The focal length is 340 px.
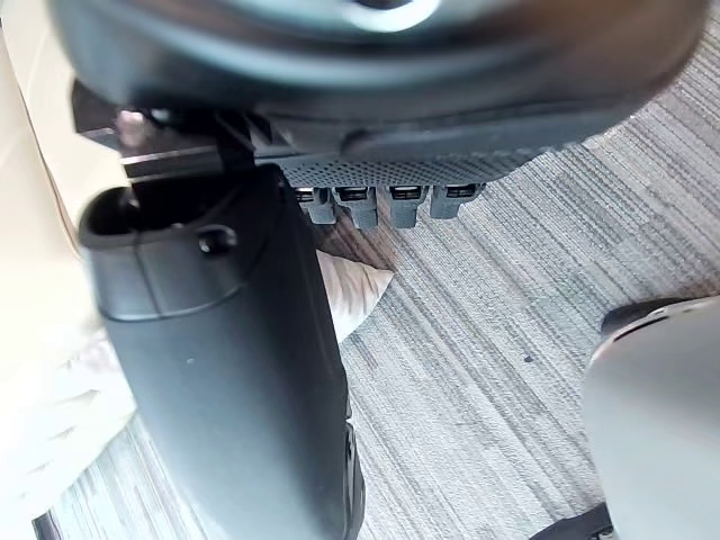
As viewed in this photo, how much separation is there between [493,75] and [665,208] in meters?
0.571

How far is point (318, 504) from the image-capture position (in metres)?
0.067

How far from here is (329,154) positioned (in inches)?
2.43

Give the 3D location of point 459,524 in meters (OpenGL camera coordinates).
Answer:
(0.164, -0.442, -0.596)

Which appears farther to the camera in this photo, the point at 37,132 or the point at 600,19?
the point at 37,132

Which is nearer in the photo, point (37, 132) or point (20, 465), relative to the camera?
point (37, 132)

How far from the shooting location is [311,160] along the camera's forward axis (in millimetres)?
71

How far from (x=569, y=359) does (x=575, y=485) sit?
0.193 m

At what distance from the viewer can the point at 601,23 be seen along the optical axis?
1.63 inches

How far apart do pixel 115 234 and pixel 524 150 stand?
0.069 m

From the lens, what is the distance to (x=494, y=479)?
0.568m

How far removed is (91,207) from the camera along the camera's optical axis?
5.3 cm

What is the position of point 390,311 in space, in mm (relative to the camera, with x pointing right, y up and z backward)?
(47, -70, -647)

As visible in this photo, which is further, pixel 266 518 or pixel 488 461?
pixel 488 461

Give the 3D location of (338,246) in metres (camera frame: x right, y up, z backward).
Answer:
(-0.059, 0.058, -0.699)

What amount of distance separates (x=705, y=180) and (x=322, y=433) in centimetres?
60.8

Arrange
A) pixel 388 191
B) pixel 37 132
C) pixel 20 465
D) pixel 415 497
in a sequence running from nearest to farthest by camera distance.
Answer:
pixel 388 191
pixel 37 132
pixel 415 497
pixel 20 465

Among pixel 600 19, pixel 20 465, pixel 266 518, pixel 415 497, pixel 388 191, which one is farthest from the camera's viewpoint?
pixel 20 465

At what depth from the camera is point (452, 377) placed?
0.596m

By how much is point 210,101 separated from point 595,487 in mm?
674

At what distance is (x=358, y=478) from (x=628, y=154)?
0.580 meters

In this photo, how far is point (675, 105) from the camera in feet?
1.476

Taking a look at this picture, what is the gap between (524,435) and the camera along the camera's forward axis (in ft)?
1.788
